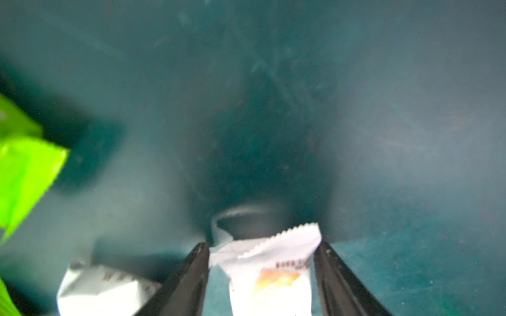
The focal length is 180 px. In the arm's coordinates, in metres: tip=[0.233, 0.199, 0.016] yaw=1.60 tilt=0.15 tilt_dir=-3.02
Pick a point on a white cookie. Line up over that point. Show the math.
White cookie: at (273, 273)
Where the gripper would land: (258, 255)
Offset right in the image ≈ 0.007 m
Offset up in the image ≈ -0.001 m
Image right, in the arm's axes = (cos(yaw), sin(yaw)) = (cos(1.60), sin(1.60)) = (-0.029, 1.000)
Image up, in the arm's axes = (-sin(yaw), cos(yaw)) = (-1.000, -0.029)
Move = offset right × image right + offset up × image up = 0.007 × (-0.029, 1.000) + (-0.001) × (-1.000, -0.029) = (0.001, 0.007) m
Goal = tip + move = (0.233, 0.199) + (0.001, 0.007) = (0.234, 0.206) m
Length of the move = √(0.001² + 0.007²) = 0.007 m
Lined up to begin with (within 0.02 m)? 0.007 < 0.02, so yes
